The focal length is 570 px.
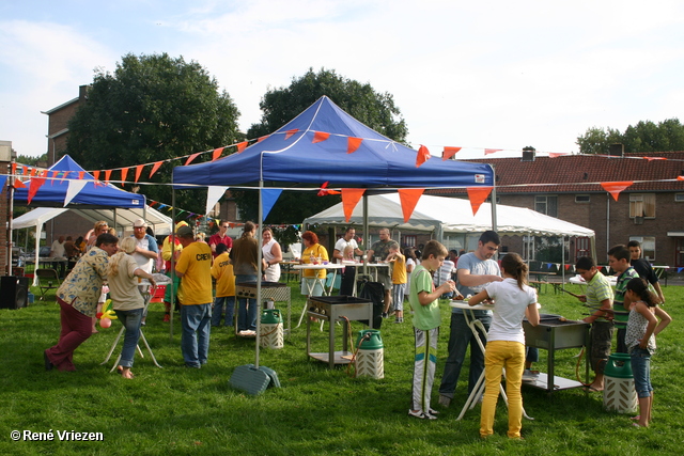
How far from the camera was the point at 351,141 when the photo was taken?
715 cm

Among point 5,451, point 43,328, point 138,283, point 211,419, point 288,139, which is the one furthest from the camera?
point 43,328

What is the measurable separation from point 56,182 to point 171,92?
16.7 meters

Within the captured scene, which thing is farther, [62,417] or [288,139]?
[288,139]

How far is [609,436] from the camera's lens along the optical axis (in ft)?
15.3

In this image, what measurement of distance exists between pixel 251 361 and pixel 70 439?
2771mm

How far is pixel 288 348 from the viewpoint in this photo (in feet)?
25.8

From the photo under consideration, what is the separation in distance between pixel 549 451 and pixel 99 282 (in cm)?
477

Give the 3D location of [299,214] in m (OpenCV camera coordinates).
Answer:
(-2.07, -0.68, 27.89)

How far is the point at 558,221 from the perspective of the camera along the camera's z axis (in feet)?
70.5

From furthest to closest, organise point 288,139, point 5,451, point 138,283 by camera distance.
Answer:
point 288,139 → point 138,283 → point 5,451

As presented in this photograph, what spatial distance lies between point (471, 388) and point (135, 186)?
81.0 ft

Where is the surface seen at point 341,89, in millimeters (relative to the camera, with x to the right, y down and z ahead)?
(-27, -7031, 28766)

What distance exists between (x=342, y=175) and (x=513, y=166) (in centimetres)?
3735

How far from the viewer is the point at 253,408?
5.24 m

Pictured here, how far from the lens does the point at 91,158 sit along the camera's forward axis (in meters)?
27.6

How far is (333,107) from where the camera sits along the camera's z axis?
28.7 feet

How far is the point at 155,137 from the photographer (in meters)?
26.8

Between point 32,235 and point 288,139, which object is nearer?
point 288,139

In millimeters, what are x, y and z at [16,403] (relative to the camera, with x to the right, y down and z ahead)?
(-2965, 1597, 5180)

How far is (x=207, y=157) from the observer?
28.1m

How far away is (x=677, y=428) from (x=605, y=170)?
1448 inches

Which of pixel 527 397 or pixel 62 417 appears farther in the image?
pixel 527 397
